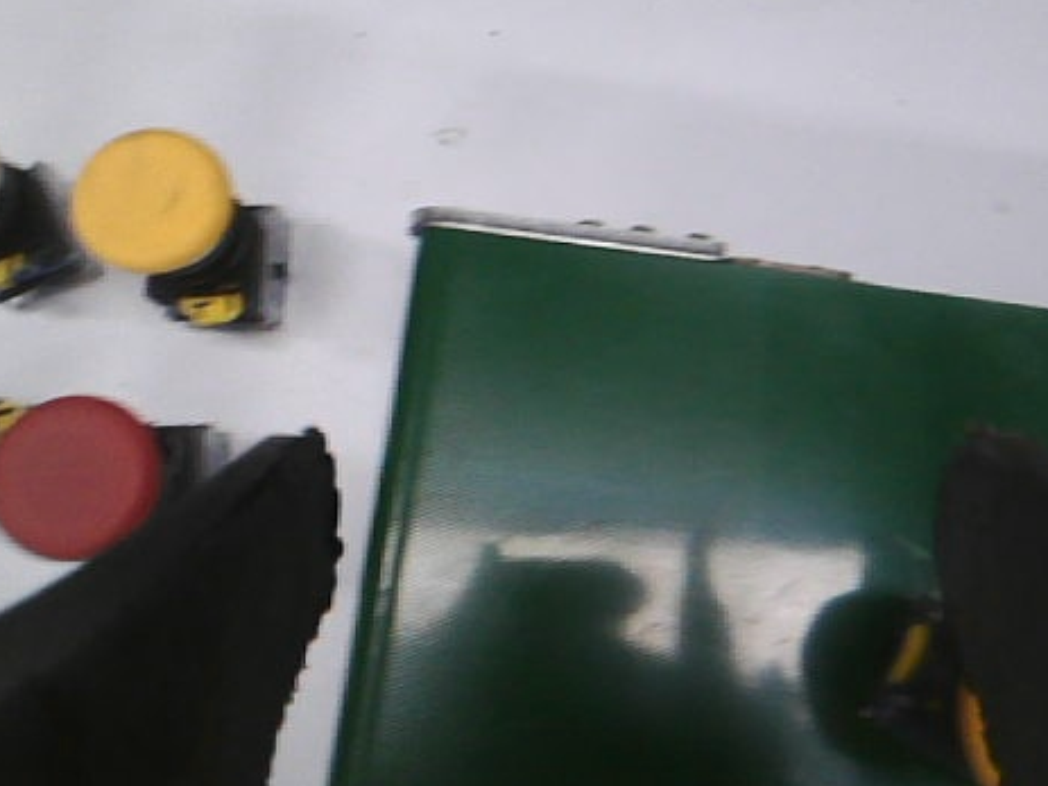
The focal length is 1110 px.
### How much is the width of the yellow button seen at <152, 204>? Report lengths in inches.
approximately 1.5 inches

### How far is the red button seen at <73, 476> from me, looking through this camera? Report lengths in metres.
approximately 0.252 metres

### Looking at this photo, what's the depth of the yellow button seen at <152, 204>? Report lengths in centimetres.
approximately 27.1 centimetres

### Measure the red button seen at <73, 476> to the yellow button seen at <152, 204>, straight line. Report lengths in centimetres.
approximately 6.6 centimetres

